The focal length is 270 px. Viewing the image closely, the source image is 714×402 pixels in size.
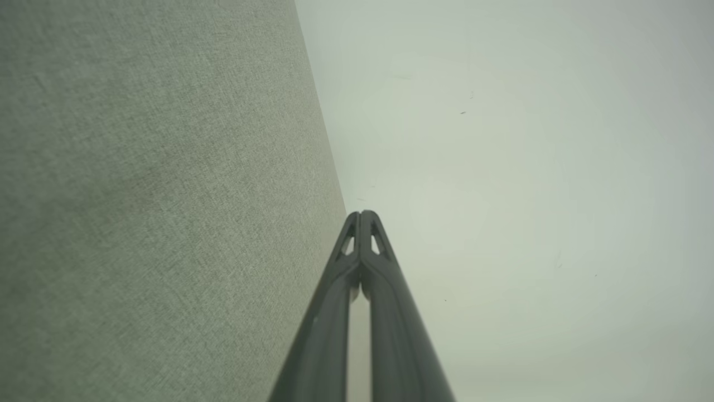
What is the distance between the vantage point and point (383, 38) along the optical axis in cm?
42.2
